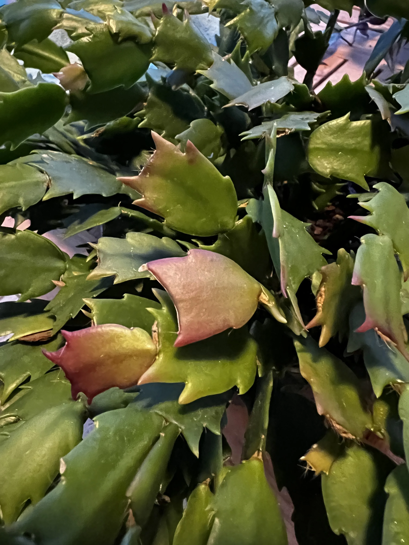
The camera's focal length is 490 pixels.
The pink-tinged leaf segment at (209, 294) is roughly 3 cm across.
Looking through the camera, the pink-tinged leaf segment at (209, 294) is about 16 cm away.
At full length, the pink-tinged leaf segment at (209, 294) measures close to 5 cm.
